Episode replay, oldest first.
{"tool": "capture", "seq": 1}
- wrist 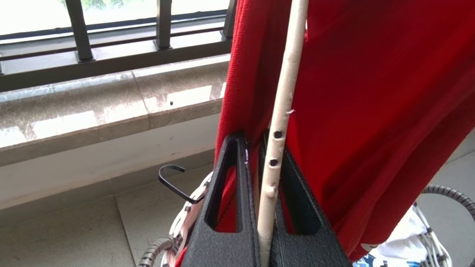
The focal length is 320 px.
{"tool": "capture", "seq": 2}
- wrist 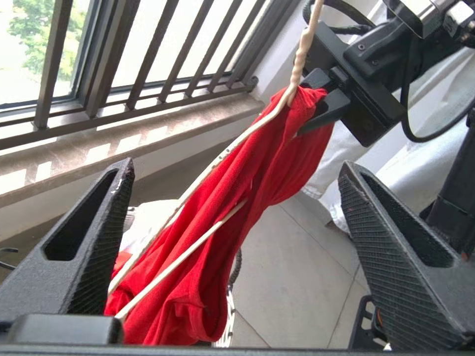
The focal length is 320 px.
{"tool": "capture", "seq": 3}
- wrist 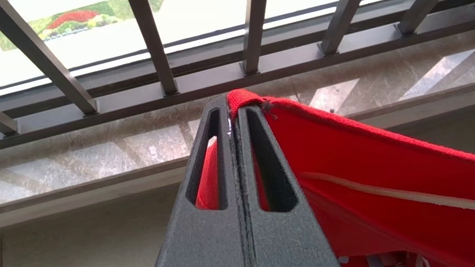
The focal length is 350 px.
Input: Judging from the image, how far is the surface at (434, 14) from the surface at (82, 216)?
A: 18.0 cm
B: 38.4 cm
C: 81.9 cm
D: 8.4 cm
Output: C
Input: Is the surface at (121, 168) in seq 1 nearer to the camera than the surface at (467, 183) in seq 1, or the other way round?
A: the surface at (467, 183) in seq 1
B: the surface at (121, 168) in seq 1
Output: B
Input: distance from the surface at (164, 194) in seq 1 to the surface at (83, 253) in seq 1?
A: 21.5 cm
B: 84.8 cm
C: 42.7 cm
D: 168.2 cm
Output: A
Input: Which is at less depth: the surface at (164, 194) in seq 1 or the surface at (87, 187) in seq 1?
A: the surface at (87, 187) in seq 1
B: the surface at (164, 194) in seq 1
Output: A
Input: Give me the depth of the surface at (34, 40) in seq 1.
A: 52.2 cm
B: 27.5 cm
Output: A
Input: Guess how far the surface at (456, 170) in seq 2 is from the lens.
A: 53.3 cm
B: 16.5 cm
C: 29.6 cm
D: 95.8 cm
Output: A
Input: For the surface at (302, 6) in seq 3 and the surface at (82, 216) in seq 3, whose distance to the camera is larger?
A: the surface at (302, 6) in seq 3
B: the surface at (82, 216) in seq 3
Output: B
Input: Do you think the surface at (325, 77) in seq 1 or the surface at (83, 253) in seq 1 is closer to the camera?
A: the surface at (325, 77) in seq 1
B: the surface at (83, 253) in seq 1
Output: A
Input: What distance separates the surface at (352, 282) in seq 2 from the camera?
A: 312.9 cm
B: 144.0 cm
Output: B
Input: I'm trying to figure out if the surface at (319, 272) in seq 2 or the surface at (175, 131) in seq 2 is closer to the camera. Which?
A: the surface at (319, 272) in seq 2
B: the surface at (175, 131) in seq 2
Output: B
